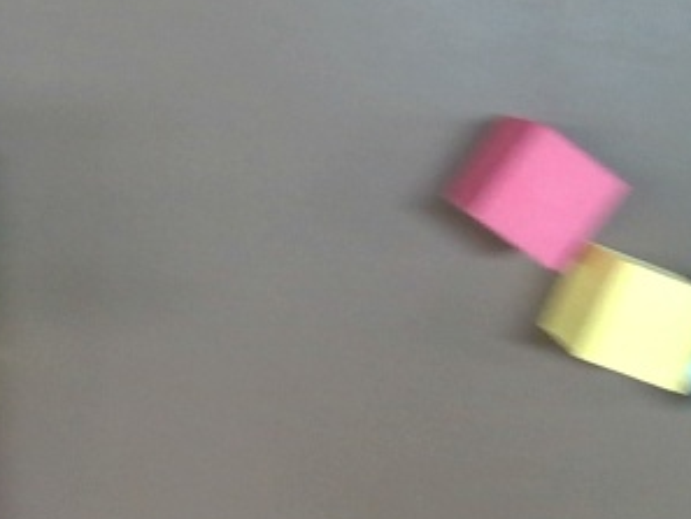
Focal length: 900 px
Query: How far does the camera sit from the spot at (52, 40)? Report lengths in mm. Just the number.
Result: 512
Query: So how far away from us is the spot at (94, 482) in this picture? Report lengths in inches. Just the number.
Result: 22.8
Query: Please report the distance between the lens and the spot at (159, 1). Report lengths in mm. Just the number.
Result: 515
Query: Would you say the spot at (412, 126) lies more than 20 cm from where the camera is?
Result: Yes.
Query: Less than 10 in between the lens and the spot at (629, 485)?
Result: No.
